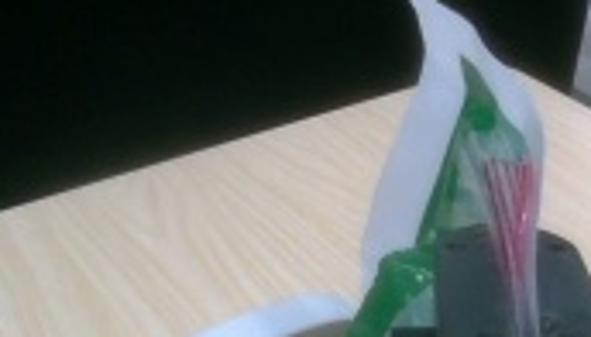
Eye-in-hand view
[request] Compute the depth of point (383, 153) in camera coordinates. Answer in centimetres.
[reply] 54.4 centimetres
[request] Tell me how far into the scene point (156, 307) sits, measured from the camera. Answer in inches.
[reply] 16.6 inches
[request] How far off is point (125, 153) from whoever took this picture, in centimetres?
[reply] 91.4 centimetres
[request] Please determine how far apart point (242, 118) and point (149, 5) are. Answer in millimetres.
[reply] 183 millimetres
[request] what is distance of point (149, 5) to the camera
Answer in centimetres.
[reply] 87.3 centimetres
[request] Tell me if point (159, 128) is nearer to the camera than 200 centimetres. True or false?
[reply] True
